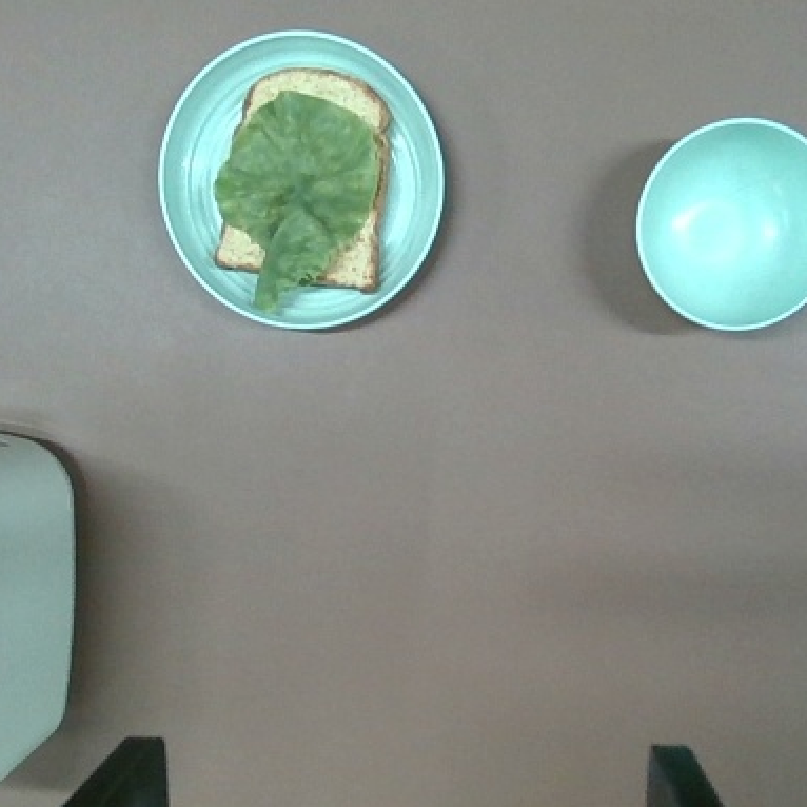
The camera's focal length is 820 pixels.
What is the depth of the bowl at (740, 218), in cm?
53.1
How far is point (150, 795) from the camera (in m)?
0.145
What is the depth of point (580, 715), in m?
0.644
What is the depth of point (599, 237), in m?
0.588
